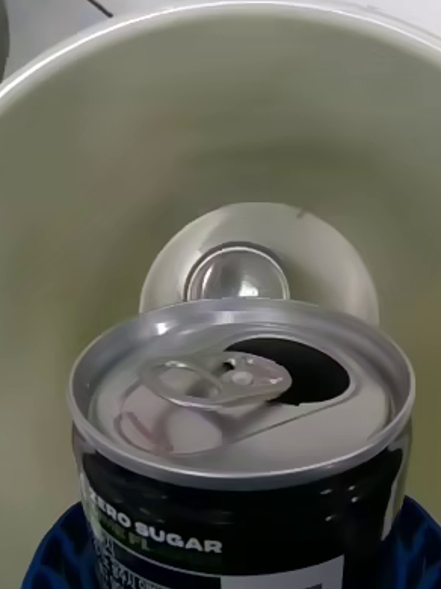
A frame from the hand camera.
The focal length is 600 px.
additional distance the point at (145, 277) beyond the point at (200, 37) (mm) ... 195
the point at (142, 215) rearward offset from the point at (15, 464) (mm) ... 84
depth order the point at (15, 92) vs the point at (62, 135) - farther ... point at (62, 135)
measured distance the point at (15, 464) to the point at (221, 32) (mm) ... 159
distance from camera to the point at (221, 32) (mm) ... 161
